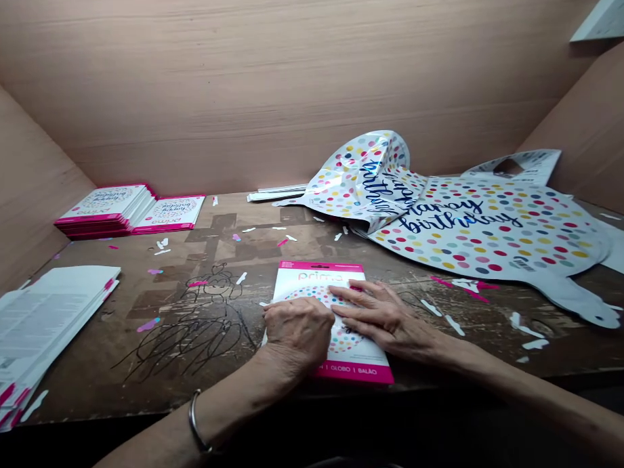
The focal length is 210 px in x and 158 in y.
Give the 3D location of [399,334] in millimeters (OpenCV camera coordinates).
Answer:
(93, 144, 245)

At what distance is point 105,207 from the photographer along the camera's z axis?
1.380 ft

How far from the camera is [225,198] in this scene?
587 millimetres

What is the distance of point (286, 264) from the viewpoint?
36.3cm

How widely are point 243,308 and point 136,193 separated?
47.2cm

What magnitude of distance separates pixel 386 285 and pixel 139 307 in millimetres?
386

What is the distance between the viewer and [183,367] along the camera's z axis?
0.236 meters

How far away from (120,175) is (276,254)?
1.700ft

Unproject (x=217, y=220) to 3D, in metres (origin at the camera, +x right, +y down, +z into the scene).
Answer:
(-0.230, -0.045, 0.495)

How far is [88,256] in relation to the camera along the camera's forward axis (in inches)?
14.76

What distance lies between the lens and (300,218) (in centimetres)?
50.7

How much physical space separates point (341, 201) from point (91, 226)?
576 mm

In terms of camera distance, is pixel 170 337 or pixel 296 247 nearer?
pixel 170 337

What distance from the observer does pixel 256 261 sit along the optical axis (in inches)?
15.19

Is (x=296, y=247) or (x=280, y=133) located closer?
(x=296, y=247)

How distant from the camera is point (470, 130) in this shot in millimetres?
611

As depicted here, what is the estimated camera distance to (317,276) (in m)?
0.346

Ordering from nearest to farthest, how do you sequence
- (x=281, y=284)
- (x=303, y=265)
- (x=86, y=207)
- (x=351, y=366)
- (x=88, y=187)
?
(x=351, y=366) < (x=281, y=284) < (x=303, y=265) < (x=86, y=207) < (x=88, y=187)

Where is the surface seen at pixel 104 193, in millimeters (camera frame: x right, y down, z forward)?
(-524, -138, 467)

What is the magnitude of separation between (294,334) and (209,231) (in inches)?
14.10

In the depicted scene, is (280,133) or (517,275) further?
(280,133)

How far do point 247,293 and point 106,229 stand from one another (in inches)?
14.86

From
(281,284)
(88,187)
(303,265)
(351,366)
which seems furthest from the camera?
(88,187)
